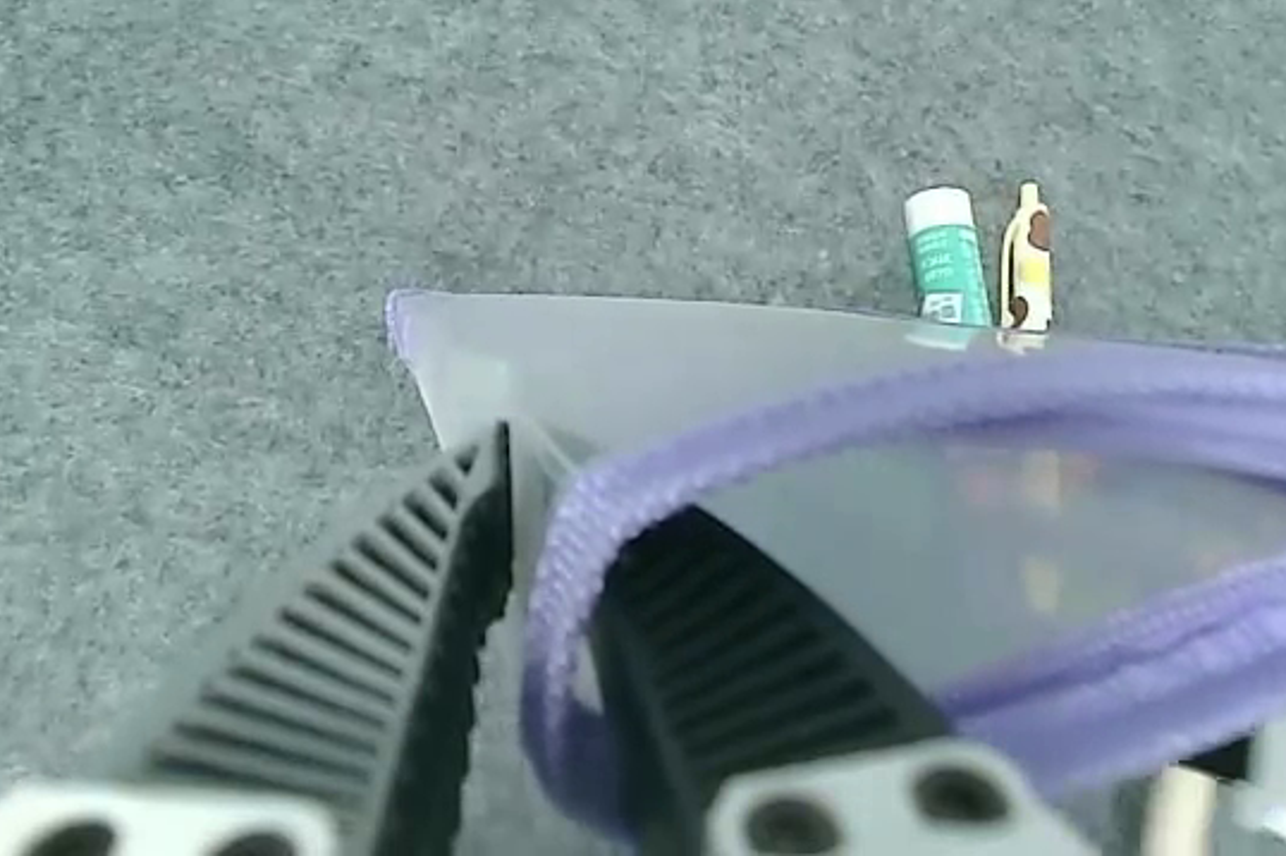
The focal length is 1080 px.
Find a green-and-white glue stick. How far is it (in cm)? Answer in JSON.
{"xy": [942, 228], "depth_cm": 33.3}
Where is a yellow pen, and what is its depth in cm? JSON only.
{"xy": [1026, 240], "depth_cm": 35.0}
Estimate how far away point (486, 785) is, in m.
0.262
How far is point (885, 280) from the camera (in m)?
0.338
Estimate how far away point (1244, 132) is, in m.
0.389
